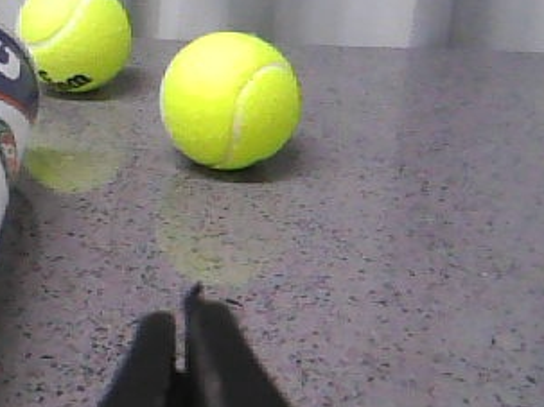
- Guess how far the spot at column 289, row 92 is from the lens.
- 0.418 meters
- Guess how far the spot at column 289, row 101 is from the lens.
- 0.419 meters
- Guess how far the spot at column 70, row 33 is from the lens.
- 0.484 meters
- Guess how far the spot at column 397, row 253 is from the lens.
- 0.370 meters
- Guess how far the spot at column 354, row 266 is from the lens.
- 0.357 meters
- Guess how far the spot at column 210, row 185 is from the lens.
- 0.413 meters
